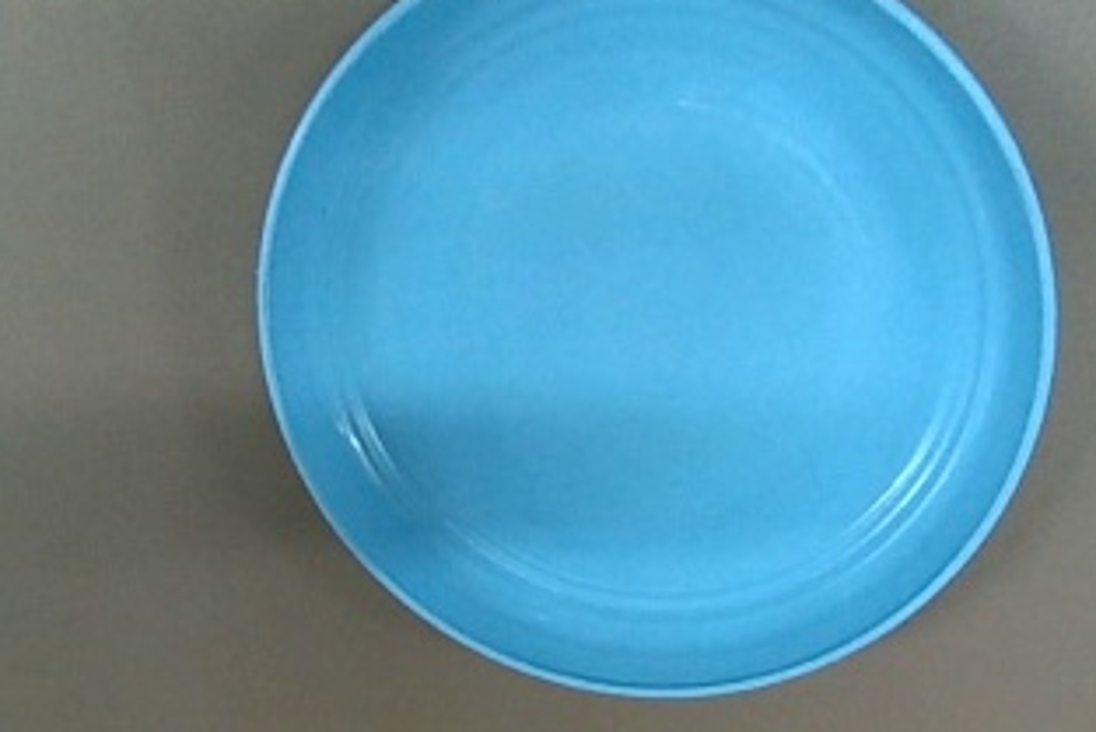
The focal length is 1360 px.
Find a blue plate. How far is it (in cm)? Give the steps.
Location: (663, 285)
Endpoints: (260, 306), (1052, 306)
Size in pixels = 1052 − 260 = 792 px
Physical size ≈ 19.5 cm
Depth = focal length × physical size / size in pixels = 1360 × 19.5 / 792 = 33.5 cm
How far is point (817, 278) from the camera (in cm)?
34.2
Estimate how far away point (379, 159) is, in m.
0.338
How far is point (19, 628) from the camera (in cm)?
42.2
